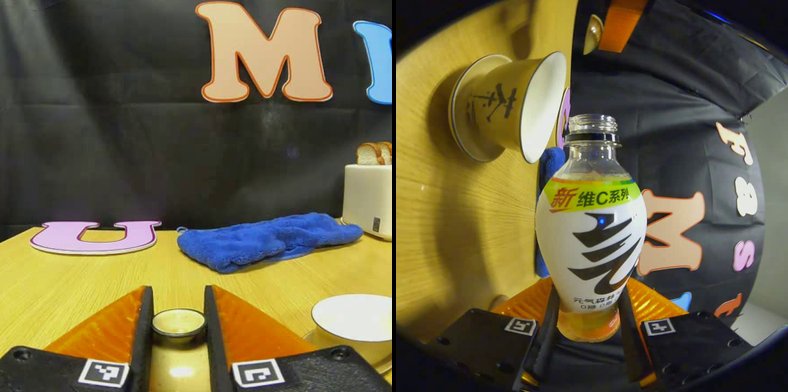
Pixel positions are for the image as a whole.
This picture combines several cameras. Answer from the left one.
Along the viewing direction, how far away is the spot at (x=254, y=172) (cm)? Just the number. 69.6
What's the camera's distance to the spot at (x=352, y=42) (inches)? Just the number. 24.5
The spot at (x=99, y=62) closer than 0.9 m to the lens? yes
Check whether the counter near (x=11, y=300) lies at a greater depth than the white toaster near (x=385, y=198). no
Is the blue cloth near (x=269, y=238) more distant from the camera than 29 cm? yes
